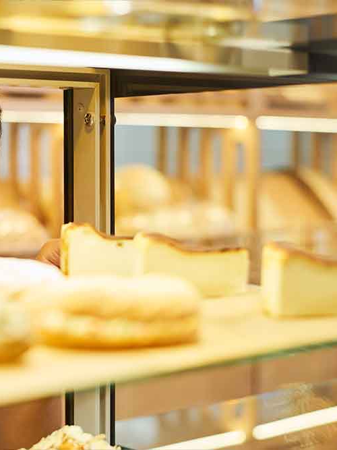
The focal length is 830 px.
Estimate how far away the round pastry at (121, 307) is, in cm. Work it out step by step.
Edges: (21, 300), (201, 296)
Real span ≈ 16.3 cm
Span in the image = √((201 − 21)² + (300 − 296)²) = 180 px
Distance from the camera = focal length × real span ÷ span in the image = 830 × 16.3 ÷ 180 = 75.2 cm
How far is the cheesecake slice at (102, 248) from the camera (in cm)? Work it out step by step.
Edges: (60, 249), (135, 249)
Real span ≈ 9.1 cm
Span in the image = 135 − 60 = 75 px
Distance from the camera = focal length × real span ÷ span in the image = 830 × 9.1 ÷ 75 = 100.7 cm
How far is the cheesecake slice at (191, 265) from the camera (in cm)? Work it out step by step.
Edges: (137, 259), (248, 276)
Real span ≈ 13.2 cm
Span in the image = √((248 − 137)² + (276 − 259)²) = 112 px
Distance from the camera = focal length × real span ÷ span in the image = 830 × 13.2 ÷ 112 = 97.8 cm
